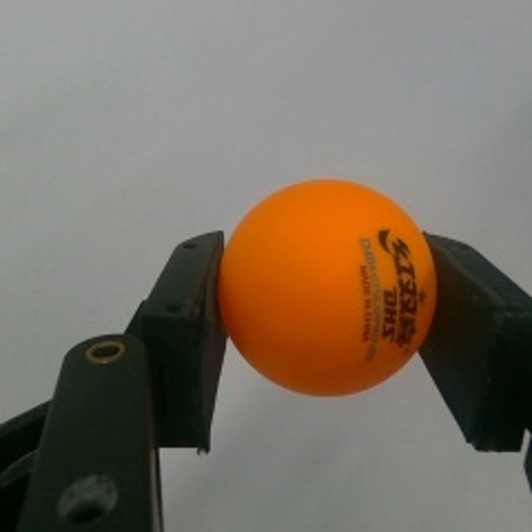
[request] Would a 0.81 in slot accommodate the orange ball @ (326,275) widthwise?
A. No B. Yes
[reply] A
